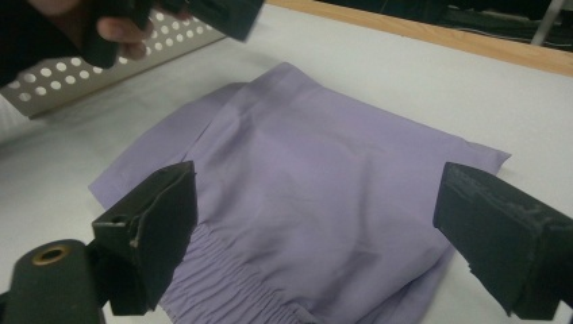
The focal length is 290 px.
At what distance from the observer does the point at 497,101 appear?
258 mm

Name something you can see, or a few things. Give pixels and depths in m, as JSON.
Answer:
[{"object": "cloth", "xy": [318, 182], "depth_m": 0.216}]

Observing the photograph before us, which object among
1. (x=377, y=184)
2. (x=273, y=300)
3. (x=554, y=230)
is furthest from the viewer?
(x=377, y=184)

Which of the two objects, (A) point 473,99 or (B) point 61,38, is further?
(A) point 473,99

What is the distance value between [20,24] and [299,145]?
20.9cm

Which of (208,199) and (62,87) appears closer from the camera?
(208,199)

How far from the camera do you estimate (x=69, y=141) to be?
0.926 ft

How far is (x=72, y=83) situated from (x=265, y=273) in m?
0.308

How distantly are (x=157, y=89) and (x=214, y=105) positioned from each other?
0.330 ft

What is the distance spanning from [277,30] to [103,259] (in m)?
0.410

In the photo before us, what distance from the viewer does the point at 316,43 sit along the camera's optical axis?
0.374 meters

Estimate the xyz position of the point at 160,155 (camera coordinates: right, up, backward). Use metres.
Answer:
(-0.105, 0.005, -0.244)

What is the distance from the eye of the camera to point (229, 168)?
0.770 ft

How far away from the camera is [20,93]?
0.978 feet

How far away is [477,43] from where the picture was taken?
1.224 ft

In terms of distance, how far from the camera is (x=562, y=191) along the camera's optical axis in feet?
0.620

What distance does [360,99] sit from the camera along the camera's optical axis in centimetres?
28.2

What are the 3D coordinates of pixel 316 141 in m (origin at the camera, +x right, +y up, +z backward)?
(0.026, 0.017, -0.246)
